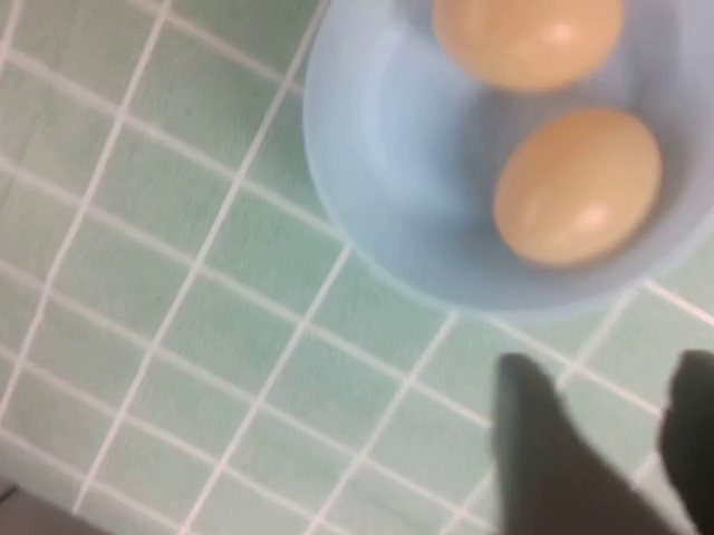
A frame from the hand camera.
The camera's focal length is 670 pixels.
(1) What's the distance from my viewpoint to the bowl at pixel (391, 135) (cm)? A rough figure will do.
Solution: 23 cm
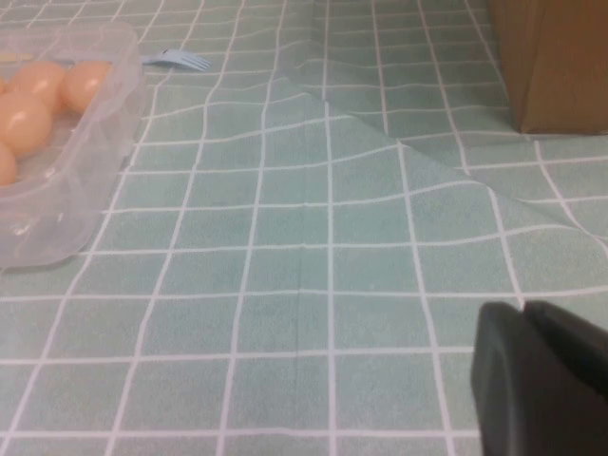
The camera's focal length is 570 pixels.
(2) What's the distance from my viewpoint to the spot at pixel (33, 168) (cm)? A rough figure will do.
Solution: 42 cm
